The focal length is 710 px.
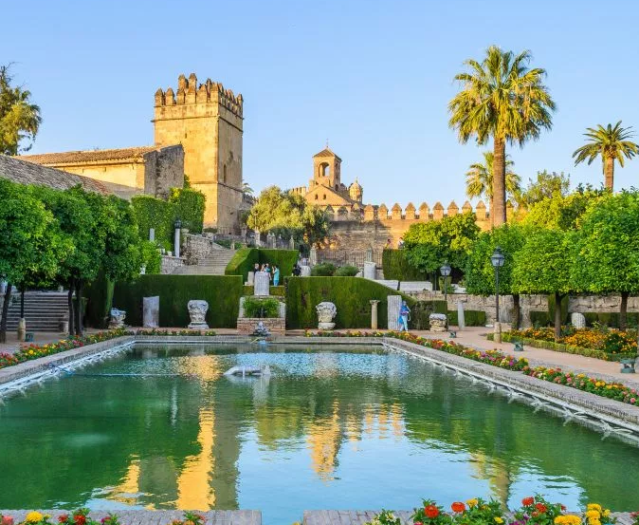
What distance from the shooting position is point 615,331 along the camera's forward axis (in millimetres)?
19589

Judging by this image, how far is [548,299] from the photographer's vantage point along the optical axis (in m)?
31.4

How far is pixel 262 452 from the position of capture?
7.70 meters

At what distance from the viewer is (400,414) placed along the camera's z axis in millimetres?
10232

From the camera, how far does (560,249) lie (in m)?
21.2

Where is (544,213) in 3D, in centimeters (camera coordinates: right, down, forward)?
(1297, -284, 4071)

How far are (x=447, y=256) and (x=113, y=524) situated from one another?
3723 cm

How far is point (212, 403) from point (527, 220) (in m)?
31.9

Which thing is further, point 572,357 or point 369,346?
point 369,346

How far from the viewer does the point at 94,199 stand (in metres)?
21.6

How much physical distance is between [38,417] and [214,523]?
5.94 meters

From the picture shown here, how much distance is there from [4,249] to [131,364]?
4.06 metres

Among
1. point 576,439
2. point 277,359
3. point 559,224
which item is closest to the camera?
point 576,439

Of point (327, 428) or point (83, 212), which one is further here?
point (83, 212)

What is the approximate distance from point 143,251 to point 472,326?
14.7 metres

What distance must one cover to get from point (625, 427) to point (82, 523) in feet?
23.0

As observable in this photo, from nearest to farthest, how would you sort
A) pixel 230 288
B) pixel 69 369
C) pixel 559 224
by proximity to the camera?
pixel 69 369 → pixel 230 288 → pixel 559 224

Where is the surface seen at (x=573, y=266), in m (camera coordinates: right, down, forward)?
(6.81, 0.10, 18.96)

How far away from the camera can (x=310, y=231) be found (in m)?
58.6

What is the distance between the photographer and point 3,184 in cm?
1728

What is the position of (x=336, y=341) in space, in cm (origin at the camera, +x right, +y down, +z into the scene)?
(55, 258, 2326)

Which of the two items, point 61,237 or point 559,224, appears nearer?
point 61,237

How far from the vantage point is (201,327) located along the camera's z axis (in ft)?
88.4
